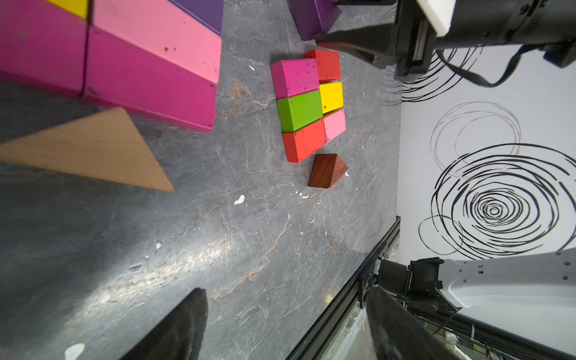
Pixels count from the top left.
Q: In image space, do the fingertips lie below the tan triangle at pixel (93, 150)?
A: Yes.
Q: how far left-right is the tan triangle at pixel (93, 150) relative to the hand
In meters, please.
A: The lateral offset of the tan triangle at pixel (93, 150) from the gripper fingertips is 0.074m to the left.
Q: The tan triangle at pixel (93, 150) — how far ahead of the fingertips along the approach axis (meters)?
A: Along where the gripper points, the separation between its tips and the tan triangle at pixel (93, 150) is 0.012m.
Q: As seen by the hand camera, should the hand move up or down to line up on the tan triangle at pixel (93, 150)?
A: Aiming the end effector at the tan triangle at pixel (93, 150) requires, in the camera image, a move up.
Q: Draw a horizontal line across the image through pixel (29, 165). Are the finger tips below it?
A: Yes.
